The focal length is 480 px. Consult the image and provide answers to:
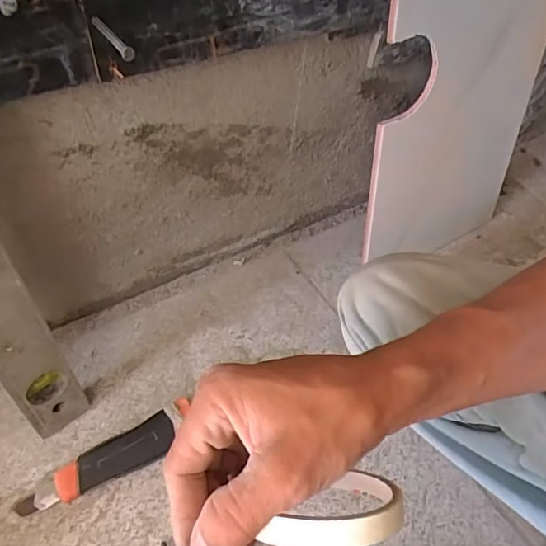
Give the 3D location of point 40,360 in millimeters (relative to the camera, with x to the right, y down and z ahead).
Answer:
(-181, 69, 372)

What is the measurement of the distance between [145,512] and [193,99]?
0.347 m

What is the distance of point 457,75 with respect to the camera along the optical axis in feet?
1.626

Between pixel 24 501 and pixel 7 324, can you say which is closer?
pixel 7 324

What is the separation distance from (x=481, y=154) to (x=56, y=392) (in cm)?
54.5

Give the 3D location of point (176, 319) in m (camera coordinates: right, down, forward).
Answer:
(-0.105, 0.051, 0.519)

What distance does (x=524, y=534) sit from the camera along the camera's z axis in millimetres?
424

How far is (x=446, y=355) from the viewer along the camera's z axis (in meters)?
0.249

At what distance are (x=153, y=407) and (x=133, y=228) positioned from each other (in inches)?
6.78

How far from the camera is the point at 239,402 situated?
22.2 cm

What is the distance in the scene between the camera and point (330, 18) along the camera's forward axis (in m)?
0.389

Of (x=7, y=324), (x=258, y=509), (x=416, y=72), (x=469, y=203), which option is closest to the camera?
(x=258, y=509)

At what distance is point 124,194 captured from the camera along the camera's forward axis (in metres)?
0.421

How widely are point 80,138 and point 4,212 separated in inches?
3.24

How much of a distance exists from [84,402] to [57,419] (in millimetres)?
28

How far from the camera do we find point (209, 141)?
433 mm

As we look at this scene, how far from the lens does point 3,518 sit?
387 mm

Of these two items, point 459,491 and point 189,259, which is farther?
point 189,259

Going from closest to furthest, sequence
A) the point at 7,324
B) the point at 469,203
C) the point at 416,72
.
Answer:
the point at 7,324, the point at 416,72, the point at 469,203

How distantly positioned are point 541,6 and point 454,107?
4.85 inches

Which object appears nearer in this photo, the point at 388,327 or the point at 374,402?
the point at 374,402

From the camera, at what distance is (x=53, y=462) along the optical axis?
41.6cm

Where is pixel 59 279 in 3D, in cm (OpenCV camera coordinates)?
(-20.0, 0.6, 44.8)
